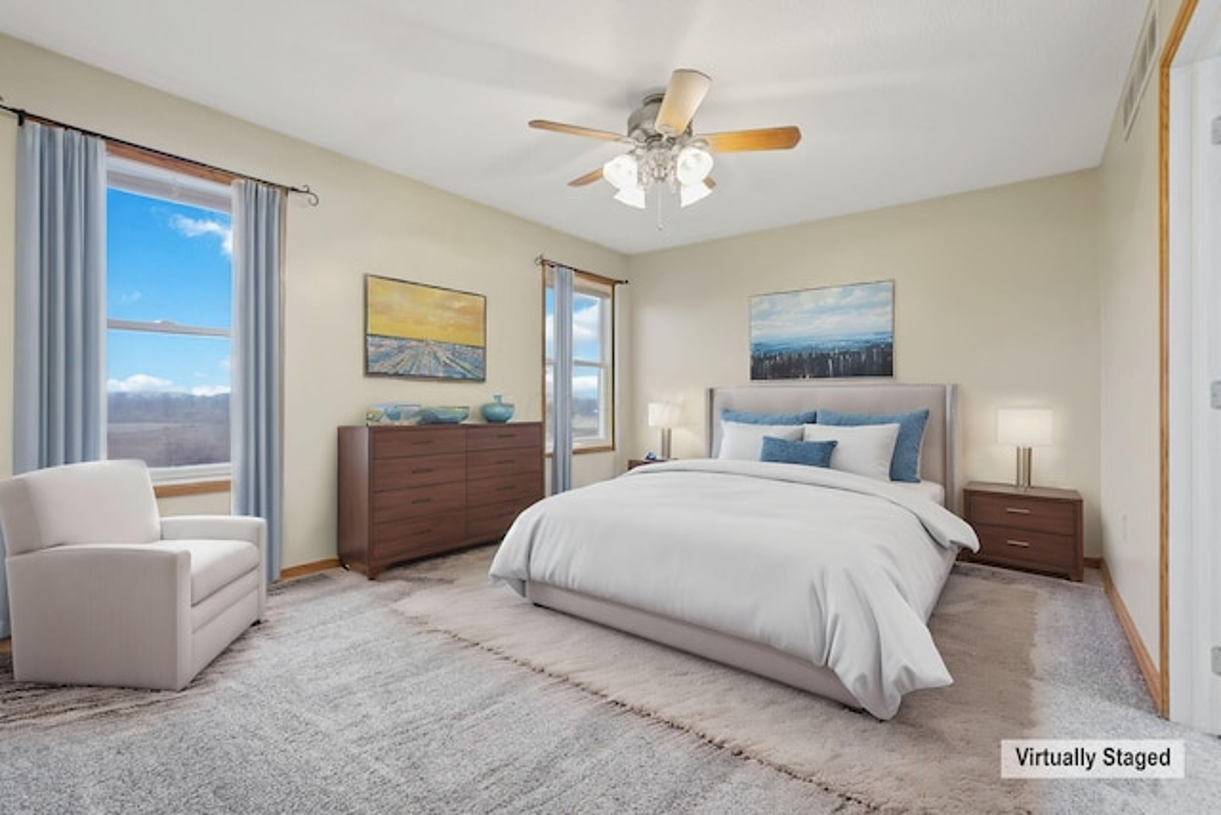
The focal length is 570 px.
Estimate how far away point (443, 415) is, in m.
4.06
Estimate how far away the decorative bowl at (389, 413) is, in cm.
389.8
